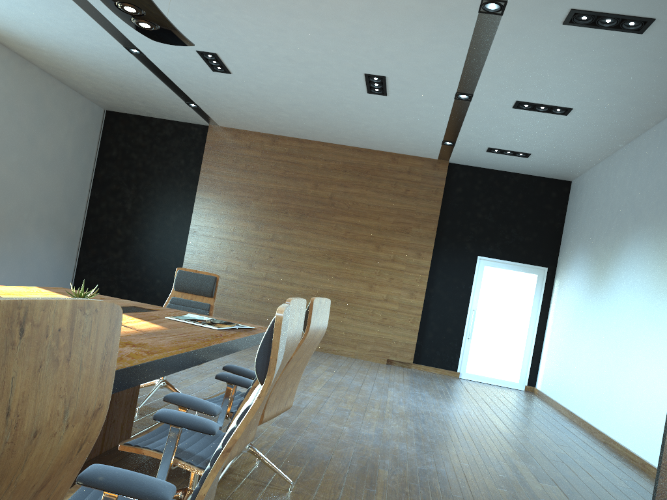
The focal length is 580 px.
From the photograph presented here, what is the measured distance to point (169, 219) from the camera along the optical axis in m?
10.8

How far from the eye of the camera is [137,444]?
2315 millimetres

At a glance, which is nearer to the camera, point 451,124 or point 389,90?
point 389,90

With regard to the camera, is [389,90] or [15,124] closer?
[389,90]

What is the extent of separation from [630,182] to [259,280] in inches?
241

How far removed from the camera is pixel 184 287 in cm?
493

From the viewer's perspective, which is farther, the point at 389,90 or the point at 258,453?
the point at 389,90

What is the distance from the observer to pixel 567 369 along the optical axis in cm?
839

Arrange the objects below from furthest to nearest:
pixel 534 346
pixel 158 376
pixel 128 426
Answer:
pixel 534 346 → pixel 128 426 → pixel 158 376

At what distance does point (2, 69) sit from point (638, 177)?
8.69 m

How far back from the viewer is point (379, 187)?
1025cm

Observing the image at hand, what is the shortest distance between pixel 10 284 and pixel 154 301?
94.6 inches

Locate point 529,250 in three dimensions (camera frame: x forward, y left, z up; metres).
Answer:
(10.02, -3.41, 0.46)

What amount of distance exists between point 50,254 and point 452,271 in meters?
7.07

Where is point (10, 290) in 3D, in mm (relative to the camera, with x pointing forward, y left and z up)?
(3717, 2083, -90)

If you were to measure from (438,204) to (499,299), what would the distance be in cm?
199

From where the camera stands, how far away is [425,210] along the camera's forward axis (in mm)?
10150

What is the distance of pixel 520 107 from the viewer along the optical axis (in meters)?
6.93

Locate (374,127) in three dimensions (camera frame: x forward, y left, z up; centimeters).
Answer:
(890, -63, 230)

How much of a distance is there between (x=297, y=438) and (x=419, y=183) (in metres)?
6.69

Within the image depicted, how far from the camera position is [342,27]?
5.67 m

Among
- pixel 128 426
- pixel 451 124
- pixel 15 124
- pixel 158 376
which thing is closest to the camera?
pixel 158 376

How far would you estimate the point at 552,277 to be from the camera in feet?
32.7
